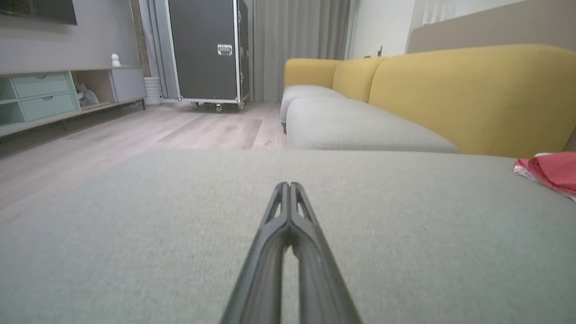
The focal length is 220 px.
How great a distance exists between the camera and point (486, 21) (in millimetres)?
1004

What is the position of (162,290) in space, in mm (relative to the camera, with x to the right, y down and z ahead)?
(-106, 100, 180)

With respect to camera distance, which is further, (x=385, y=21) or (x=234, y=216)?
(x=385, y=21)

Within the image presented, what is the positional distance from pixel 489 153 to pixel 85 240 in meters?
1.004

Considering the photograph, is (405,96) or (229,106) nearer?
(405,96)

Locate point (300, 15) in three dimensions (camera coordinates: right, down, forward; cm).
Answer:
(18.3, -230.5, 319.3)

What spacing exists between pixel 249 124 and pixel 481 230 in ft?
6.996

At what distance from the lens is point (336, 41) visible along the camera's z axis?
10.950 ft

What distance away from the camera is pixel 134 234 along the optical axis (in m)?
0.233

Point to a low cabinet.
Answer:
(40, 94)

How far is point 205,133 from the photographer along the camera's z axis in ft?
6.103

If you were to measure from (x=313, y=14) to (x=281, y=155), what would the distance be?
3.593 meters

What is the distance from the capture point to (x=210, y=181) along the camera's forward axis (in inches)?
13.29

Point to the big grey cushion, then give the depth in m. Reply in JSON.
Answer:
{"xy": [135, 234], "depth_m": 0.232}

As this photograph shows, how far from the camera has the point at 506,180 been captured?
0.380 metres

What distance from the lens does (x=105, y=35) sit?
2.332 meters

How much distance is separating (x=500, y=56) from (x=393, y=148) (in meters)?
0.453

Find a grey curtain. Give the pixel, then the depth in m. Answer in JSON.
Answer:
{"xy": [302, 31], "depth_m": 3.276}

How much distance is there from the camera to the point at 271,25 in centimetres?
323.6

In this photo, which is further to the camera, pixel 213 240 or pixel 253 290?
pixel 213 240

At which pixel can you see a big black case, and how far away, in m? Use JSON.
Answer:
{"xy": [206, 49], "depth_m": 2.339}
